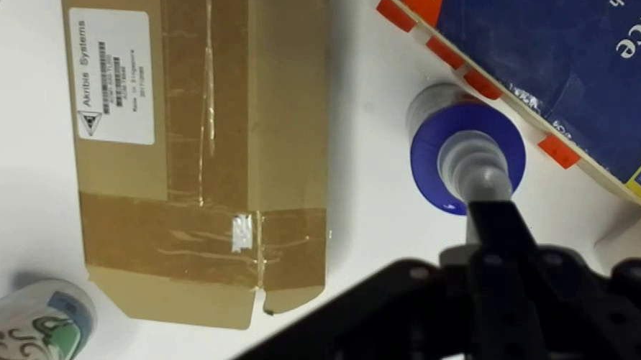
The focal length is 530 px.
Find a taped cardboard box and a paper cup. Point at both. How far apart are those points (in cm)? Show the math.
Taped cardboard box: at (196, 9), depth ≈ 28.5 cm
Paper cup: at (4, 351), depth ≈ 30.0 cm
Gap across the image ≈ 22.1 cm
Depth gap = 30.0 − 28.5 = 1.5 cm
Total distance = √(gap across the image² + depth gap²) = √(22.1² + 1.5²) = 22.2 cm
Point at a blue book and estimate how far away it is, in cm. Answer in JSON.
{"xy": [628, 19], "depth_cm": 31.2}
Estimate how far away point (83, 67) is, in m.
0.30
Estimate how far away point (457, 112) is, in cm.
21.7
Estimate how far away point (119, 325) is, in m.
0.39
